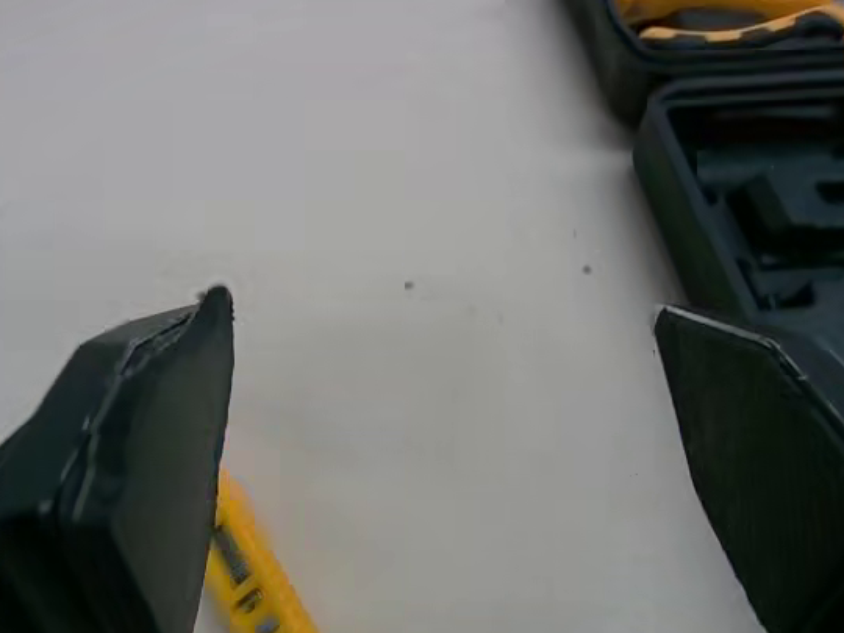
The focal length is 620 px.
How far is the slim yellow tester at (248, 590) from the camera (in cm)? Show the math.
True size ≈ 1.9 cm
Edge pixels: (219, 607), (283, 571)
Size in pixels = √((283 - 219)² + (607 - 571)²) = 73 px
Distance = focal length × true size / size in pixels = 620 × 1.9 / 73 = 16.1 cm
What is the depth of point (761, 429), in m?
0.070
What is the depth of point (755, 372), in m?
0.071
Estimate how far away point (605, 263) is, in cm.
22.1
